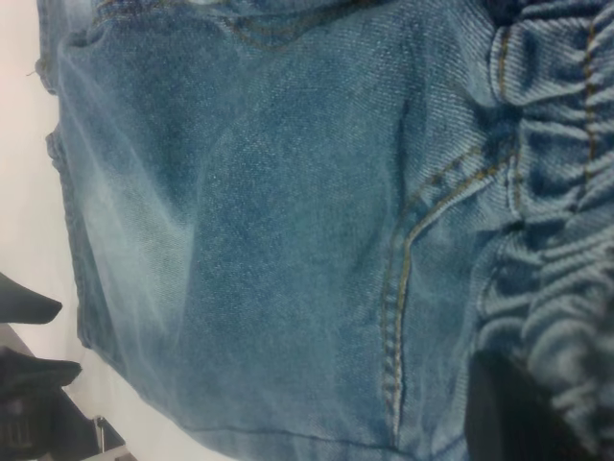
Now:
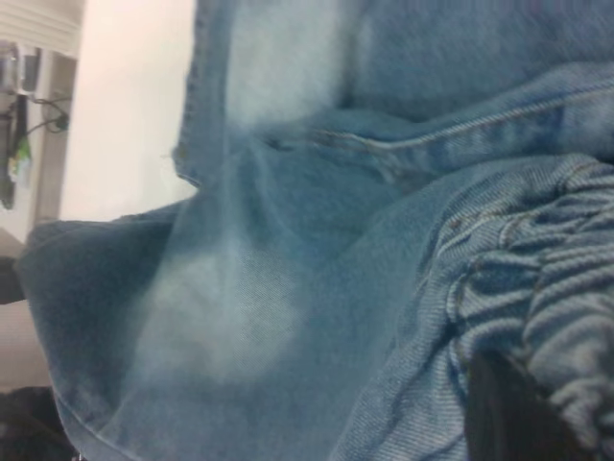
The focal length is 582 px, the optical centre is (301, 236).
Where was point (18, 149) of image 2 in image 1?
out of view
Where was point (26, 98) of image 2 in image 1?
out of view
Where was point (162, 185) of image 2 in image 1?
[42, 106]
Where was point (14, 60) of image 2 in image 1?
out of view
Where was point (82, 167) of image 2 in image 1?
out of view
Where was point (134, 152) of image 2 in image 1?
[13, 78]
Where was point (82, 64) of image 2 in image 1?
out of view
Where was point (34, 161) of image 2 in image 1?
out of view
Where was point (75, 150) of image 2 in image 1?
out of view
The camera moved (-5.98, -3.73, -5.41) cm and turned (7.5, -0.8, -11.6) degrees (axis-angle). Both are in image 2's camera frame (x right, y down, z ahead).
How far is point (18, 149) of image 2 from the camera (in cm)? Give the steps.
Same point in image 1: out of view, so can't triangulate
Depth by eye ≈ 178.1 cm
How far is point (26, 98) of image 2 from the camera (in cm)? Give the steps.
Same point in image 1: out of view, so can't triangulate
Depth by eye ≈ 175.2 cm
